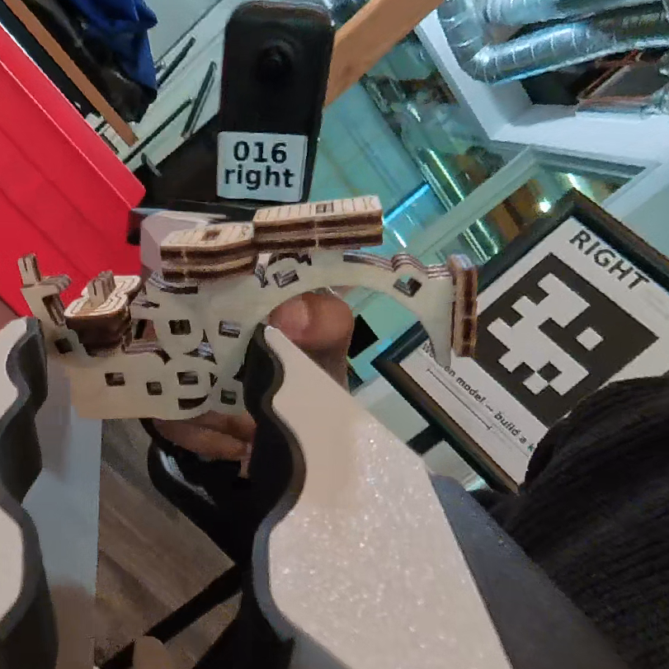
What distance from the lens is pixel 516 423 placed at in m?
0.857

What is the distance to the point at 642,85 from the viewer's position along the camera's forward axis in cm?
393.4

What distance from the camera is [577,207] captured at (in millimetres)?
907

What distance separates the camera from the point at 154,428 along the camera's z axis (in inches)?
11.34
